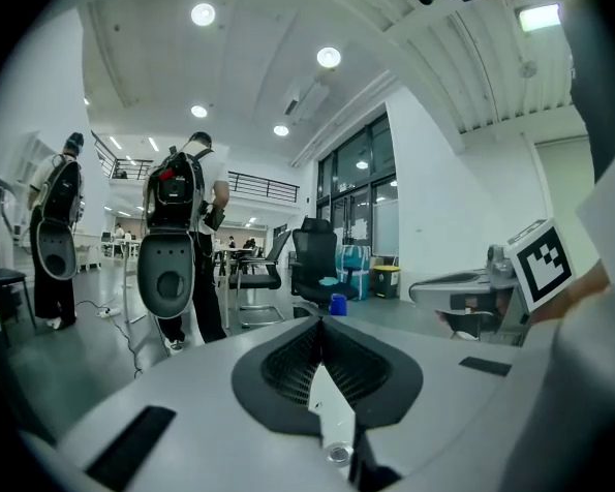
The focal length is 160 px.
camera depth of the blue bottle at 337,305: 0.342 meters
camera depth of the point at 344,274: 2.408 meters
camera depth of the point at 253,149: 5.378 meters
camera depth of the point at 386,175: 3.022 meters
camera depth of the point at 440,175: 1.836 meters
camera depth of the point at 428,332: 1.199 meters
